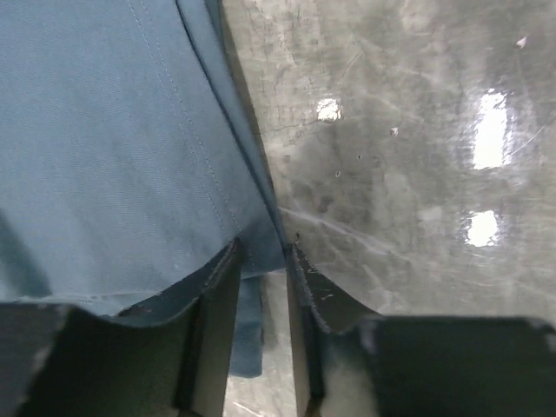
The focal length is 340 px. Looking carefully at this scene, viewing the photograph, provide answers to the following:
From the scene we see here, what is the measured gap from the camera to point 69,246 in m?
0.185

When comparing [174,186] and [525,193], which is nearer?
[525,193]

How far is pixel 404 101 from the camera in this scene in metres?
0.119

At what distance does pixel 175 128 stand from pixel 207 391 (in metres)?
0.104

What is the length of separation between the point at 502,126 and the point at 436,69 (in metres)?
0.029

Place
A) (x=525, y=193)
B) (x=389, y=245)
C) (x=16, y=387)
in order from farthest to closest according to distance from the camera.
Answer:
(x=389, y=245), (x=525, y=193), (x=16, y=387)

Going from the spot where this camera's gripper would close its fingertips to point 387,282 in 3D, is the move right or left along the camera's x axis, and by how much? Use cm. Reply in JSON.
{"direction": "right", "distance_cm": 5.3}

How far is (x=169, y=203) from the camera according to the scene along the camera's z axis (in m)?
0.158

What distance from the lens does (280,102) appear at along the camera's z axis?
0.437 feet

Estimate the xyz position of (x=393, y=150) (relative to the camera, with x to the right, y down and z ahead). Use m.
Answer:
(0.043, -0.022, 0.126)

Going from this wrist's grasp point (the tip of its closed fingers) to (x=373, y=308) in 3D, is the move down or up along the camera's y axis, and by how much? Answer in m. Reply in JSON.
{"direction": "down", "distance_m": 0.026}

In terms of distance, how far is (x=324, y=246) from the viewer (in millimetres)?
148

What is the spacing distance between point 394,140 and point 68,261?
18.1 centimetres

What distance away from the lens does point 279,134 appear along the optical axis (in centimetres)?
13.7

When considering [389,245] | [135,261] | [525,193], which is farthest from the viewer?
[135,261]

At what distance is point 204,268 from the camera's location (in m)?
0.110

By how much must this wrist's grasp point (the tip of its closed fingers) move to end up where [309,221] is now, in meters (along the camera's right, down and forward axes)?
(0.020, -0.013, -0.003)

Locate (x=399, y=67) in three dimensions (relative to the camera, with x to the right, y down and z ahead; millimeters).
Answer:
(42, -49, 116)

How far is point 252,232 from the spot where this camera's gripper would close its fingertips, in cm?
1.0

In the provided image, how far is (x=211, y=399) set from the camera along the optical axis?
0.090 meters

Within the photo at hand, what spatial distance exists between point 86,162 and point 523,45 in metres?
0.181

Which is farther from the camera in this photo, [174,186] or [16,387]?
[174,186]

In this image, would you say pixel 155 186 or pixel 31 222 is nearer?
pixel 155 186

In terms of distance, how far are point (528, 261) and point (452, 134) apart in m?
0.055

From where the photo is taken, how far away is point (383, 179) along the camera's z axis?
130mm

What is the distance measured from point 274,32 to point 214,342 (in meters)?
0.108

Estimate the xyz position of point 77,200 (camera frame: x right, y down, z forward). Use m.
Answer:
(-0.102, -0.005, 0.173)
